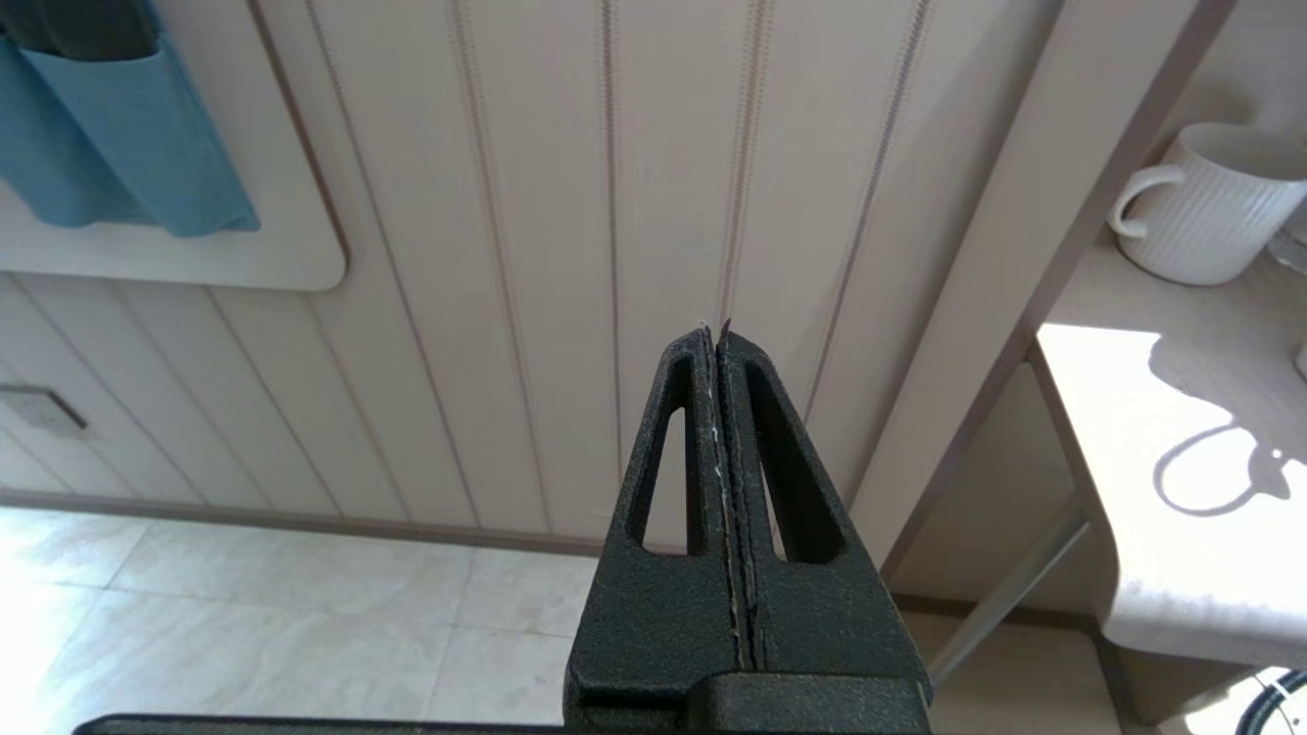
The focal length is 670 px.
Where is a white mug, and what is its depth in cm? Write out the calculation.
Location: (1205, 198)
Opposite edges: (1163, 156), (1265, 245)
Span in pixels = sqrt((1265 - 1163)^2 + (245 - 156)^2) = 135 px
True span ≈ 9.5 cm
Depth = focal length * true span / span in pixels = 670 * 9.5 / 135 = 47.1 cm
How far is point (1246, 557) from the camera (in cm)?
35.6
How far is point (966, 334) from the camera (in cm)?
55.3
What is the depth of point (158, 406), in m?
0.904
